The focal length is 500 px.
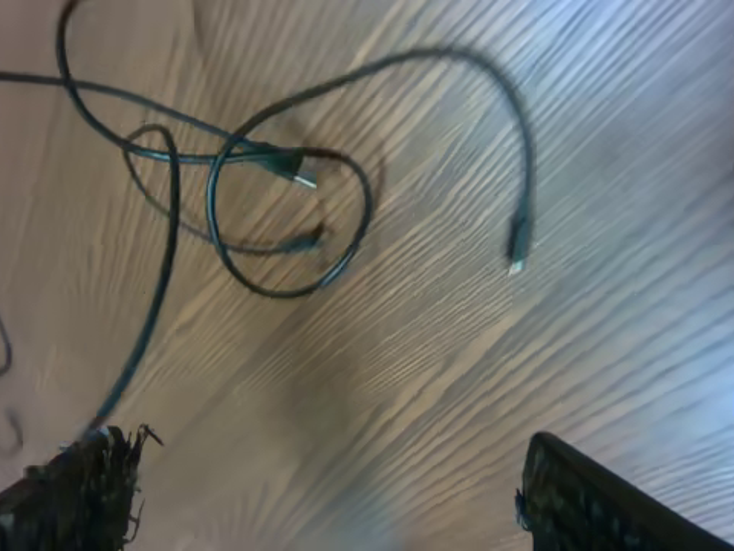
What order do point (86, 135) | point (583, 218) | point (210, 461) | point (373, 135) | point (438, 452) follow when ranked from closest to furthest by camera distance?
1. point (583, 218)
2. point (373, 135)
3. point (438, 452)
4. point (86, 135)
5. point (210, 461)

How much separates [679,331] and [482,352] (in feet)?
0.328

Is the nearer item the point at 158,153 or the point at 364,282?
the point at 364,282

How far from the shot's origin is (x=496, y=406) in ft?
1.017

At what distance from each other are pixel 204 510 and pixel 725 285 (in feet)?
1.706

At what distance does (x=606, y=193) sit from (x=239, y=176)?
0.756 ft

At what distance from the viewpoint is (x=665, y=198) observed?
0.230 m

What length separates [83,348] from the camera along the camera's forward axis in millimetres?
544

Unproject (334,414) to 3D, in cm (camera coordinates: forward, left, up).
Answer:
(38.1, 2.6, -10.6)

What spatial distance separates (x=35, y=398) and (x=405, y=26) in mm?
698

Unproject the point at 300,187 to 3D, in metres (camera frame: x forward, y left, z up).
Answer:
(0.324, 0.044, 0.058)

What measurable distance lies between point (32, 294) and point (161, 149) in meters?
0.326

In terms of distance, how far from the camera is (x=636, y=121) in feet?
0.739

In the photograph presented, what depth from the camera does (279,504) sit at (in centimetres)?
45.8

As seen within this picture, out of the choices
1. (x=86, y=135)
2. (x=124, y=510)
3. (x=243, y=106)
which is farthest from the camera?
(x=86, y=135)

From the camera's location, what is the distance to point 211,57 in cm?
32.2

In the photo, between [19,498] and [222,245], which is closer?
[19,498]

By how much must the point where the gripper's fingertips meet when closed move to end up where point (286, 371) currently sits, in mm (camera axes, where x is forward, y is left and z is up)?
(297, 58, -41)

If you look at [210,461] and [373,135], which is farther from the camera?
[210,461]

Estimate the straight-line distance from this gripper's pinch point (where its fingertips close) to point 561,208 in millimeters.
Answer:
200

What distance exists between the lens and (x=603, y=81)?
226mm

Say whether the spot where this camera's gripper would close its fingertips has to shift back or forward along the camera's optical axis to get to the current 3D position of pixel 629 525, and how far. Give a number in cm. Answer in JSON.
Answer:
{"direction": "back", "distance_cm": 3.1}

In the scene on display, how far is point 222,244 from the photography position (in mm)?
377

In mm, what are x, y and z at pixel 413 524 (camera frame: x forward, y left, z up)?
(380, -35, -189)

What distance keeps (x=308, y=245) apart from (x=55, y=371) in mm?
462

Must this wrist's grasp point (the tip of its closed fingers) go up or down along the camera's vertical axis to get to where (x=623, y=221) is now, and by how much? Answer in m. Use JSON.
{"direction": "up", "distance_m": 0.060}

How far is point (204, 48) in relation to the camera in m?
0.322
